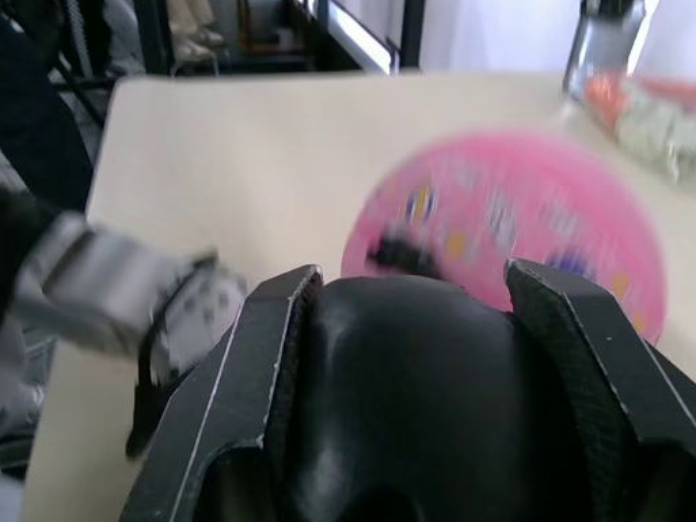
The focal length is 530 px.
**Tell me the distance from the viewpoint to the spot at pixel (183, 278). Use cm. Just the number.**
27.6

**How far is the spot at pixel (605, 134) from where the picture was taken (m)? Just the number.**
0.668

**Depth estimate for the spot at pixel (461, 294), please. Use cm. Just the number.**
8.6

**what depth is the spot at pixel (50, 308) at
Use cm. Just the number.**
26.8

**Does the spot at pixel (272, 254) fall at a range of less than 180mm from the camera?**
No.

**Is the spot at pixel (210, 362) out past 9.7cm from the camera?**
No.

